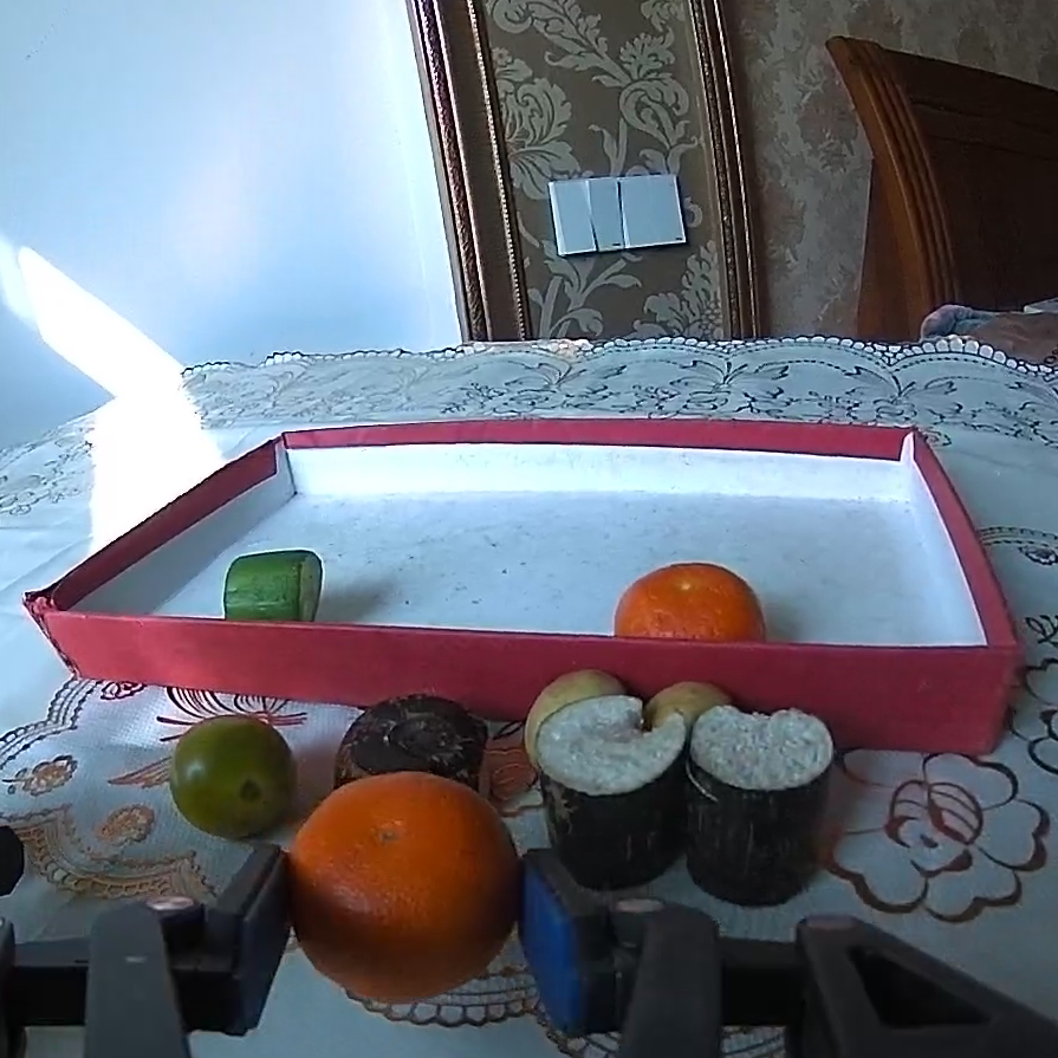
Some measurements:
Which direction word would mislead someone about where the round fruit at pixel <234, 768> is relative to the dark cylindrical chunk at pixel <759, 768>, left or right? right
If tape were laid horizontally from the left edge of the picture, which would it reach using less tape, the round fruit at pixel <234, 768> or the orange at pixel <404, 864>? the round fruit
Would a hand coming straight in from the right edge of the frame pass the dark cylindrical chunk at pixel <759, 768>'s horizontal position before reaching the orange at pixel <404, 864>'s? yes
